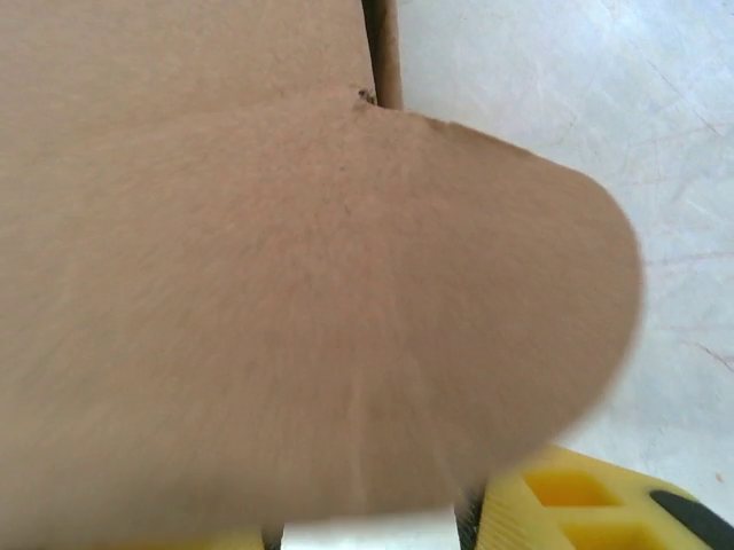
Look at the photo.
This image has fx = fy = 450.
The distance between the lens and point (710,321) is 14.1 centimetres.
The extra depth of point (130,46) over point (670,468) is 4.0 centimetres.
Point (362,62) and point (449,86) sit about 3.3 centimetres from each other.
